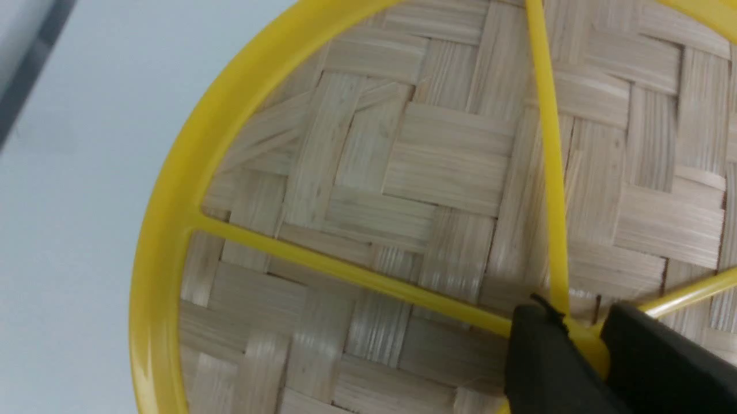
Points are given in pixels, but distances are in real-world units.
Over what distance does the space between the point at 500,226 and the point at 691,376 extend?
6.1 cm

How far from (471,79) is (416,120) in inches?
0.78

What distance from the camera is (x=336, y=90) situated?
15.6 cm

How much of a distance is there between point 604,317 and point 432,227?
0.158 feet

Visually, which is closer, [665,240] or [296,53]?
[665,240]

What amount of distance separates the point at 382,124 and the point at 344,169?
0.018 metres

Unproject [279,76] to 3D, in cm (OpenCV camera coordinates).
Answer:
(-2.8, -4.3, 16.1)

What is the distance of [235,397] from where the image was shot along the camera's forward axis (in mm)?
148

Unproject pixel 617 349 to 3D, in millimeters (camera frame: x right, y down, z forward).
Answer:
(48, 27, 103)

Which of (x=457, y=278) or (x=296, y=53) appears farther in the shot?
(x=296, y=53)

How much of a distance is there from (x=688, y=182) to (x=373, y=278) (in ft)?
0.291

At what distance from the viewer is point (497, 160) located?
145 mm

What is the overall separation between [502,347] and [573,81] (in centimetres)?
7.7

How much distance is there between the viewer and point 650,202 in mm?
140

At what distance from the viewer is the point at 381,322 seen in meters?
0.144

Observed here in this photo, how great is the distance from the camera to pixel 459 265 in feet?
0.461

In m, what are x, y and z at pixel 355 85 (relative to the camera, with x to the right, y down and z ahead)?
(-0.005, -0.038, 0.156)

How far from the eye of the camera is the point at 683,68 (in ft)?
0.481

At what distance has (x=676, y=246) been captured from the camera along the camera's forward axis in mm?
137

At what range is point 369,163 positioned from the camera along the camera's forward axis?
0.488 feet
